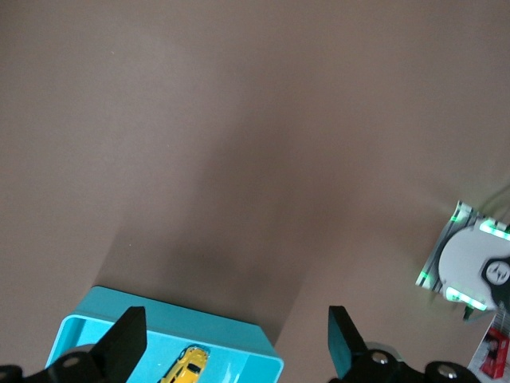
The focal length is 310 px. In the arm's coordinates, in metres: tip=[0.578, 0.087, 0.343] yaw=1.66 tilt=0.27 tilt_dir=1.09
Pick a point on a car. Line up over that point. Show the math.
Car: at (186, 370)
Going straight down, the gripper lands at: (201, 186)
Error right in the image ≈ -0.047 m
Error up in the image ≈ -0.298 m
Image right, in the arm's axes = (cos(yaw), sin(yaw)) = (cos(1.66), sin(1.66)) = (-0.089, 0.996)
Image up, in the arm's axes = (-sin(yaw), cos(yaw)) = (-0.996, -0.089)
Move = error right * image right + error up * image up = -0.047 * (-0.089, 0.996) + (-0.298) * (-0.996, -0.089) = (0.301, -0.020) m
New position = tip + move = (0.578, 0.087) + (0.301, -0.020) = (0.879, 0.067) m
Distance to move = sqrt(0.301^2 + (-0.020)^2) = 0.302 m
Lined up to begin with (within 0.02 m)? 0.302 >= 0.02, so no
